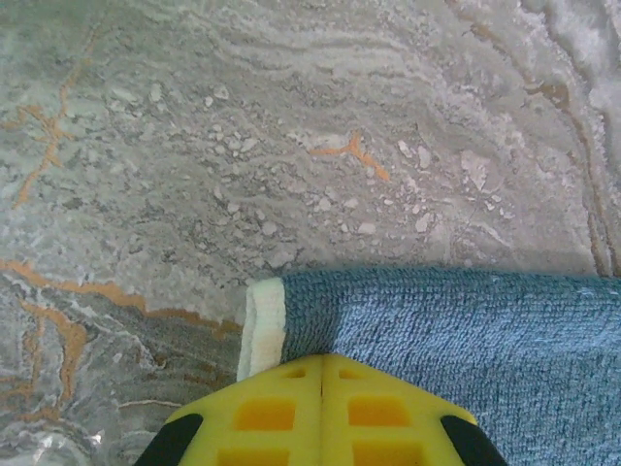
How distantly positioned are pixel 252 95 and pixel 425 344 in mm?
73

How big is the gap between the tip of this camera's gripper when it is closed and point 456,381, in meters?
0.04

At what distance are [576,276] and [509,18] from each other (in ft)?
0.25

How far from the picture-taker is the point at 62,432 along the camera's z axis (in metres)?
0.08

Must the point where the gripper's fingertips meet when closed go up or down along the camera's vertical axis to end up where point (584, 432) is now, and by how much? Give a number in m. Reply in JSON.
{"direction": "down", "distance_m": 0.024}

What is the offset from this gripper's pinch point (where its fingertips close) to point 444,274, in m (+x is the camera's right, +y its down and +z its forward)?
(0.032, -0.025, 0.004)

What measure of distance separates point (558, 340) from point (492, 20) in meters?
0.09

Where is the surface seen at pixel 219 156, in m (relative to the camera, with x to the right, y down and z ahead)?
(-0.021, -0.017, 0.086)

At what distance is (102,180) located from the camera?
0.262ft

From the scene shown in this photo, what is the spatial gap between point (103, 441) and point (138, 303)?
0.105 ft

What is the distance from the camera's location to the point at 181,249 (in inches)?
3.35

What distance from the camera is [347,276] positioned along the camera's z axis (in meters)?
0.09

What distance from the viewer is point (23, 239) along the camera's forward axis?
0.08 meters

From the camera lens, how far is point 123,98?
0.262 ft

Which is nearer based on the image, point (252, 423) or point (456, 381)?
point (252, 423)

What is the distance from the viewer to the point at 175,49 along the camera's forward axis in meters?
0.08

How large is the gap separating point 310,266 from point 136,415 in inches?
2.04

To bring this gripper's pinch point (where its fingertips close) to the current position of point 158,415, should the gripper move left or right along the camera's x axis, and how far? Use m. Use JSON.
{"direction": "left", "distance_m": 0.037}

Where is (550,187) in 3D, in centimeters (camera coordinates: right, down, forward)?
(6.8, -1.3, 10.9)

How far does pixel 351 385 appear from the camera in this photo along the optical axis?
7.3 centimetres

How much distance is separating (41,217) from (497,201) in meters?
0.11

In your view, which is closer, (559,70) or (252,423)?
(252,423)

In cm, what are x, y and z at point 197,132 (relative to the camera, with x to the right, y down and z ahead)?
(-2.6, -2.2, 8.4)

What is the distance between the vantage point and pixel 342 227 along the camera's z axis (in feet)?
0.31

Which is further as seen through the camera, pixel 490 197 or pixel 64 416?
pixel 490 197
